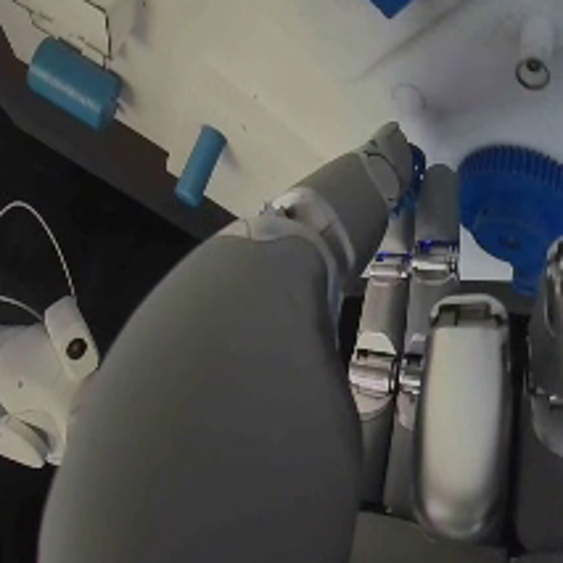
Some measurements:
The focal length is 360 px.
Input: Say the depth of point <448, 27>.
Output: 0.091 m
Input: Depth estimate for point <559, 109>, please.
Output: 0.090 m
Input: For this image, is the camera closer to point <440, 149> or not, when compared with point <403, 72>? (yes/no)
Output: no
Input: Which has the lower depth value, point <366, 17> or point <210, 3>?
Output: point <366, 17>
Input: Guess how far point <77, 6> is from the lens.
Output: 0.128 m
